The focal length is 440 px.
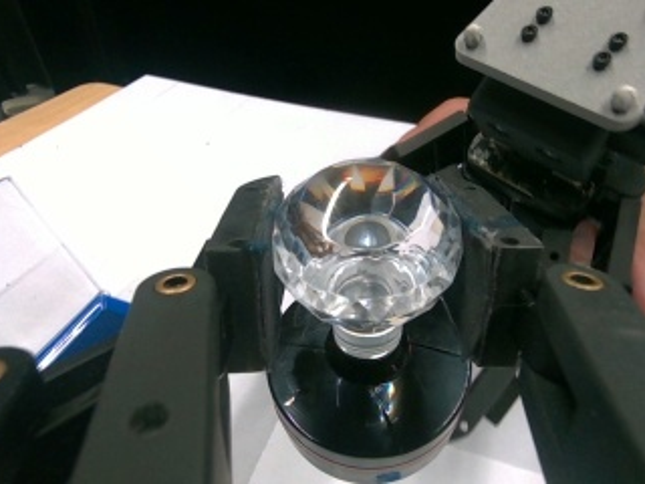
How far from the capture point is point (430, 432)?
10.0cm

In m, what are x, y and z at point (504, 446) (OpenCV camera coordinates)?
(0.095, 0.106, 0.223)

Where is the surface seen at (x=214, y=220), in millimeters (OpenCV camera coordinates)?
(-87, -17, 357)

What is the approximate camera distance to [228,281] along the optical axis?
3.22 inches

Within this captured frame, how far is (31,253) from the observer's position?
0.25 m

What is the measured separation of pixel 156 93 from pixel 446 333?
531mm

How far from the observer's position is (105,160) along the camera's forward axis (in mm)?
422

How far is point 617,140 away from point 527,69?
0.168 ft

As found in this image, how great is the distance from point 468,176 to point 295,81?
2.411ft

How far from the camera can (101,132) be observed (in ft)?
1.52

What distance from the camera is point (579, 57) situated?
0.13m

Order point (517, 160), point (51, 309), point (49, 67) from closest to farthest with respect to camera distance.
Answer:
point (517, 160)
point (51, 309)
point (49, 67)

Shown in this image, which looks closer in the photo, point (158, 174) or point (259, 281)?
point (259, 281)

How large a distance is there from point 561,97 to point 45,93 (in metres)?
2.50

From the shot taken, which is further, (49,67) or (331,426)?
(49,67)

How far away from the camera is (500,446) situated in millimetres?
223

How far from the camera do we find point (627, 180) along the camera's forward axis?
6.24 inches
